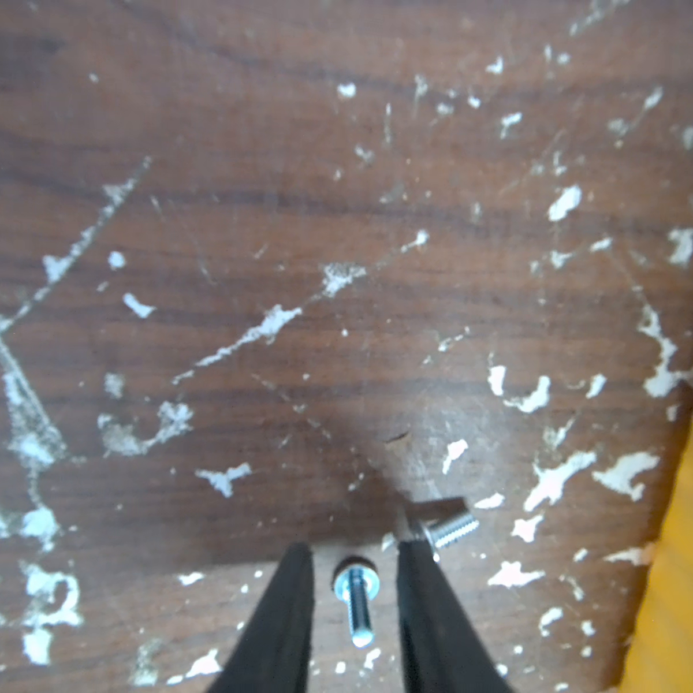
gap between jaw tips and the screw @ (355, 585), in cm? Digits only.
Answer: 1.0
